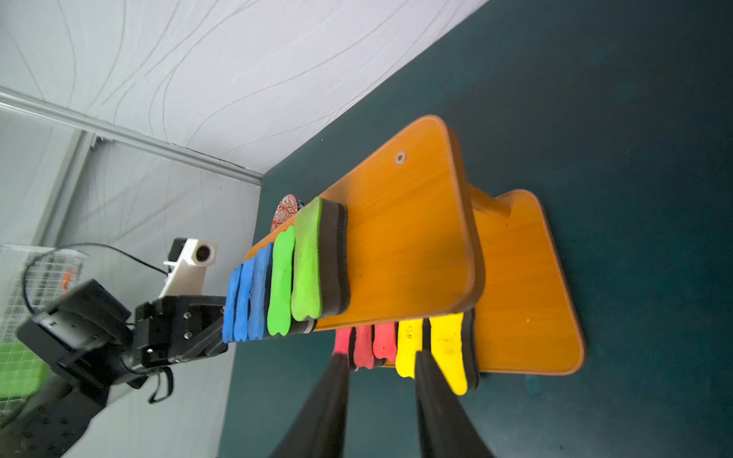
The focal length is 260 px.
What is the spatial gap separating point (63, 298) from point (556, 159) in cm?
51.6

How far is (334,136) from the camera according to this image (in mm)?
529

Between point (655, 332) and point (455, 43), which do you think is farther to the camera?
point (455, 43)

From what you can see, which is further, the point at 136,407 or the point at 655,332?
the point at 136,407

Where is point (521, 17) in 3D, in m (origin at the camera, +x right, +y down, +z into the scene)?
(0.166, -0.212, 0.271)

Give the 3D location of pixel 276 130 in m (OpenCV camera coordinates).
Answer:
(-0.215, -0.221, 0.617)

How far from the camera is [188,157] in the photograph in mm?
722

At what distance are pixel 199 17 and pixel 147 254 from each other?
552 millimetres

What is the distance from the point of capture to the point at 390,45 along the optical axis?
1.304ft

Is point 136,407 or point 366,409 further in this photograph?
point 136,407

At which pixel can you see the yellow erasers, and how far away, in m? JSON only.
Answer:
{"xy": [447, 349], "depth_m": 0.222}

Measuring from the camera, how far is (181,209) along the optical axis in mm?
725

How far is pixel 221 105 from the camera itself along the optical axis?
1.800 ft

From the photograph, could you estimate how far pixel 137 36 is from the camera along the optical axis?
414mm

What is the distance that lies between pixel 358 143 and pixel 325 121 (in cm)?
16.4

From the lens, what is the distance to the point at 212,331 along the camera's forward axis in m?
0.290

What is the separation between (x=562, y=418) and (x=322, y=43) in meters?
0.503

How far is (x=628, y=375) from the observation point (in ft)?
0.534
